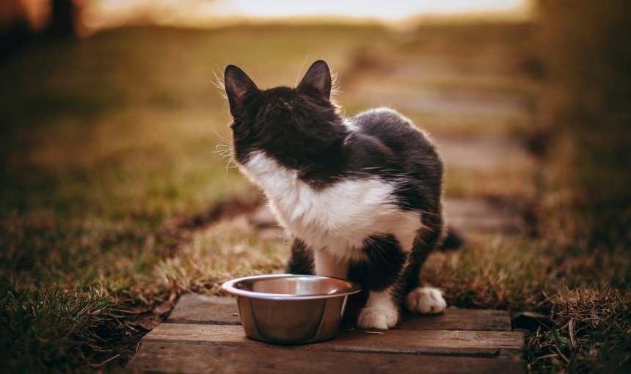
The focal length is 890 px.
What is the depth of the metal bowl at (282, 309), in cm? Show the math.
Endpoints: (222, 289), (360, 289)
Physical span ≈ 15.8 cm
Span in the image = 360 - 222 = 138 px
Distance from the camera = focal length × physical span / span in the image = 890 × 15.8 / 138 = 101.9 cm
